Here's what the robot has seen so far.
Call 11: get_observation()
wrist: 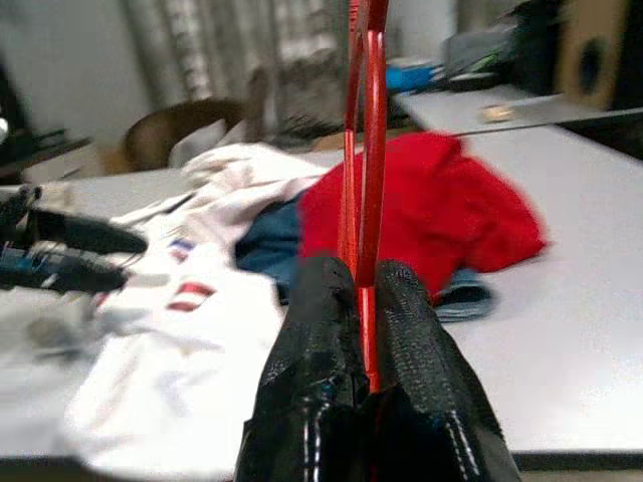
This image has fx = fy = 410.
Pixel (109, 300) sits 12.9 inches from the camera.
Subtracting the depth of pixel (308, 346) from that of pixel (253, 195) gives 14.6 inches.
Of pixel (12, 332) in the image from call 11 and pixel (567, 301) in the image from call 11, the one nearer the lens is pixel (567, 301) in the image from call 11.
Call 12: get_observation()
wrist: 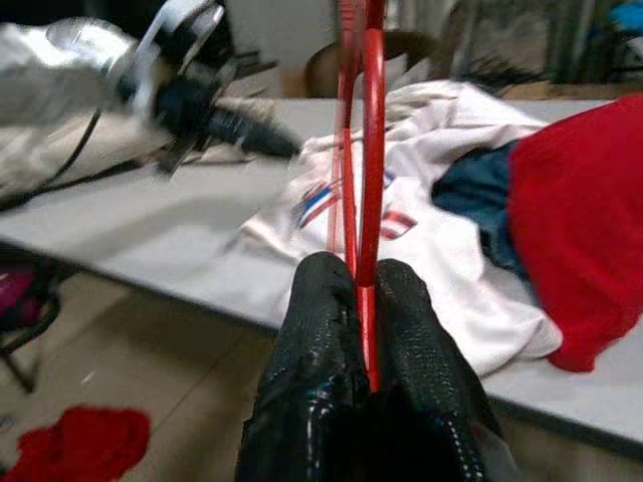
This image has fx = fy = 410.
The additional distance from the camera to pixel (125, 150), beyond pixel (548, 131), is 10.6 inches.
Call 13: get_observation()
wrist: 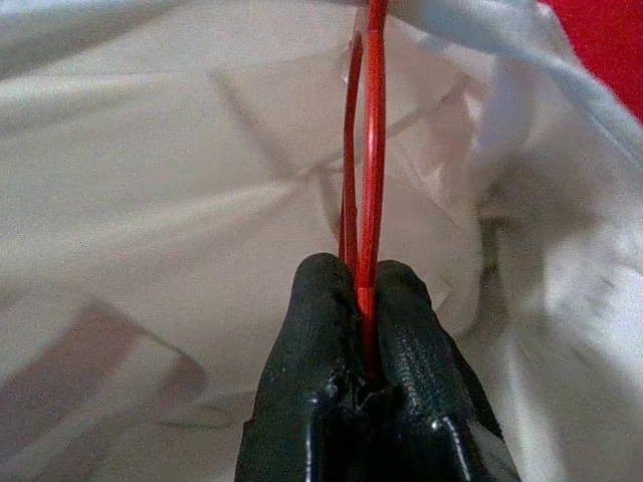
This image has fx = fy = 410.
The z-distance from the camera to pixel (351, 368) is 2.4 inches.
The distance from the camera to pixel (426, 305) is 2.9 inches.
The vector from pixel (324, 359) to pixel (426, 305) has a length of 1.0 inches.
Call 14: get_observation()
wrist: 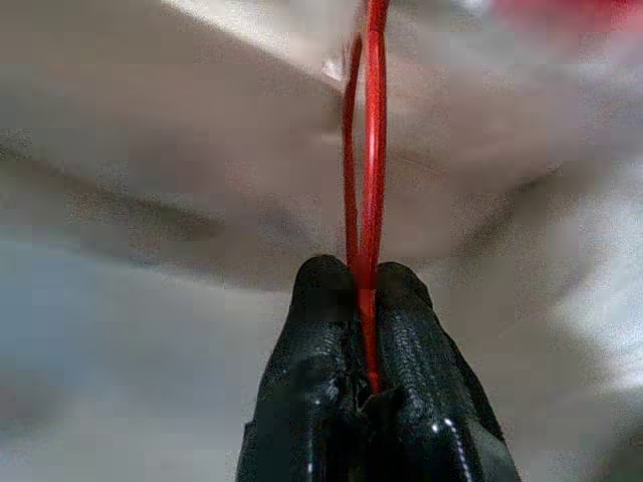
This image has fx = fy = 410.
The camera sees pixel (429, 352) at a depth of 2.5 inches.
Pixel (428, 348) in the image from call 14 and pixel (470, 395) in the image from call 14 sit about 0.3 inches from each other.
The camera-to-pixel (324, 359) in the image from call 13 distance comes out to 2.4 inches.
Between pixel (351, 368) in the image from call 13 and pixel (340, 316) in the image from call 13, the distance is 0.4 inches.
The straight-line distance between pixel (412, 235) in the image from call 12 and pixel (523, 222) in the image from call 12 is 3.3 inches.
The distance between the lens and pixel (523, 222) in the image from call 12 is 12.0 inches.
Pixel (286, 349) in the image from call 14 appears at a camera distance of 2.6 inches.
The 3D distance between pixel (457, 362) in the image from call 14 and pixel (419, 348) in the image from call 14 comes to 0.3 inches.
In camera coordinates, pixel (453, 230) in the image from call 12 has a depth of 12.5 inches.
